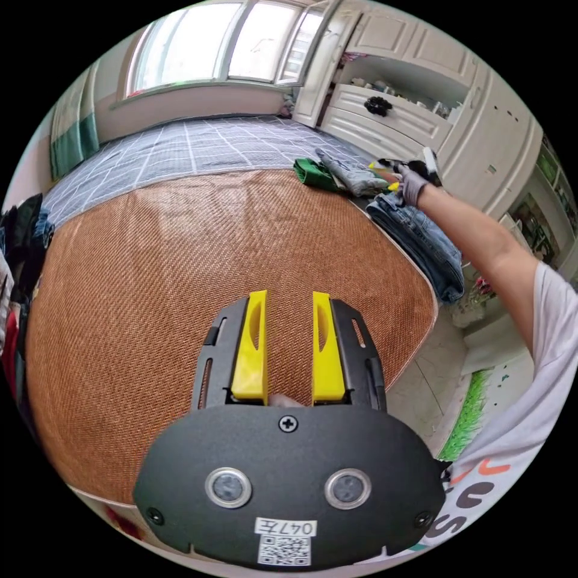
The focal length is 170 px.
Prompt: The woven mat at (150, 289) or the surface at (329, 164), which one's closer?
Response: The woven mat at (150, 289).

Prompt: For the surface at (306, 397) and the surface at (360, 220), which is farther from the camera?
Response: The surface at (360, 220).

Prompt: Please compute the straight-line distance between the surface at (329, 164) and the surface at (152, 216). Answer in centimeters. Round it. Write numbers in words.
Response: Ninety-six centimetres.

